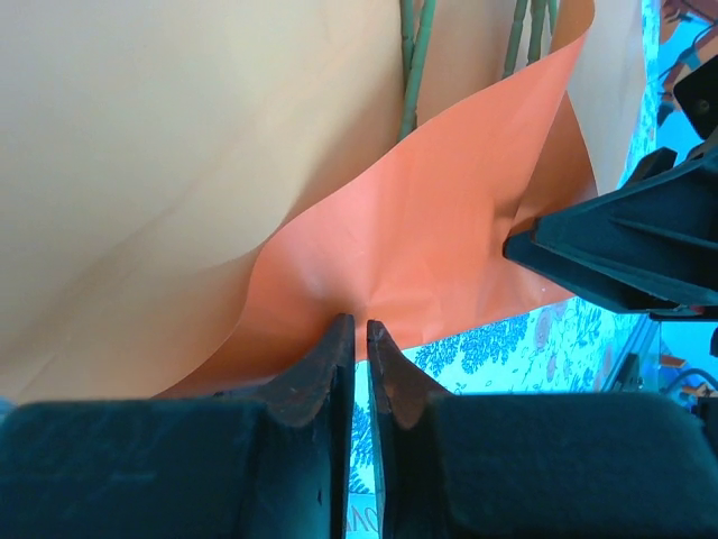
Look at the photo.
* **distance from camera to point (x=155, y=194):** 104 millimetres.
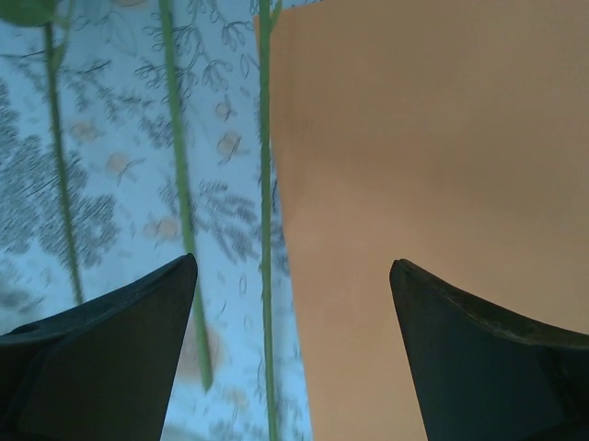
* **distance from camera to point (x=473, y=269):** 195 millimetres.
